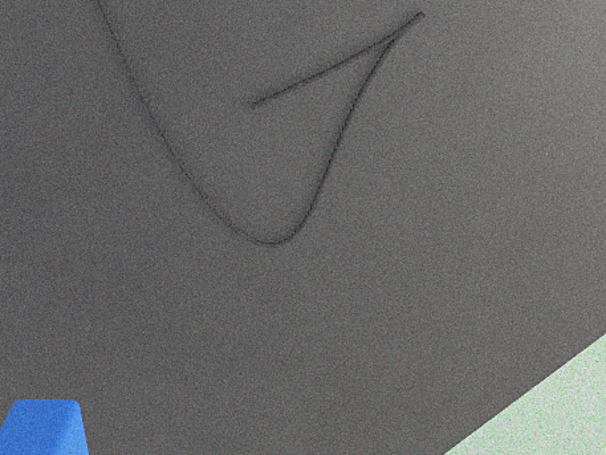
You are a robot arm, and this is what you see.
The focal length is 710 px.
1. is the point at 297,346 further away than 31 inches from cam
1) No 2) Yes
1)
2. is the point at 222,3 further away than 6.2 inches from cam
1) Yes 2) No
1)
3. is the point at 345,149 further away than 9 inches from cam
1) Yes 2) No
1)
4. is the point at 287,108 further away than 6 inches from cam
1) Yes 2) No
1)
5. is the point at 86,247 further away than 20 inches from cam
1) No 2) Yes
1)
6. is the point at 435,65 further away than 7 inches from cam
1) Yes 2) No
1)
